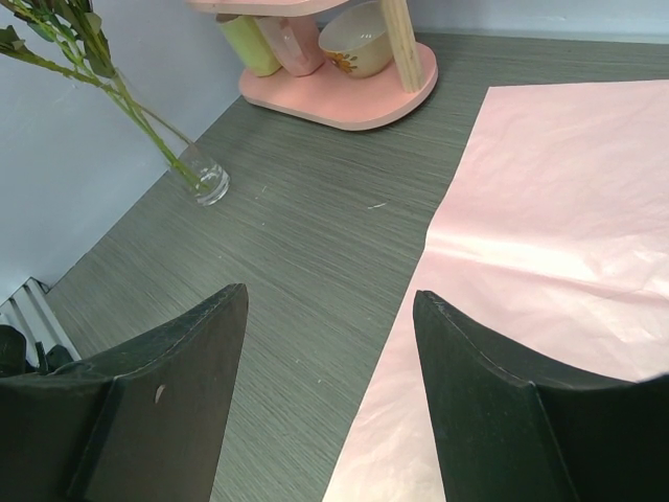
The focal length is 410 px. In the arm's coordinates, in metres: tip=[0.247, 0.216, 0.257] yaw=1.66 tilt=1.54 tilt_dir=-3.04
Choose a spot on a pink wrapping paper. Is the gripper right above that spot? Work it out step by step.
Pink wrapping paper: at (547, 245)
Where the gripper would land: (445, 446)
Offset right in the picture: about 0.121 m
Offset up in the picture: about 0.162 m
Picture right, in the arm's axes = (cos(yaw), sin(yaw)) = (cos(1.66), sin(1.66)) = (-0.089, 0.996)
Picture up, in the arm's axes = (-sin(yaw), cos(yaw)) = (-0.996, -0.089)
Move = offset right * picture right + offset up * picture up = 0.121 * (-0.089, 0.996) + 0.162 * (-0.996, -0.089) = (-0.172, 0.106) m
Goal = tip + move = (0.247, 0.216) + (-0.172, 0.106) = (0.075, 0.322) m
Distance to move = sqrt((-0.172)^2 + 0.106^2) = 0.202 m
Lined up (within 0.02 m)? 0.202 >= 0.02, so no
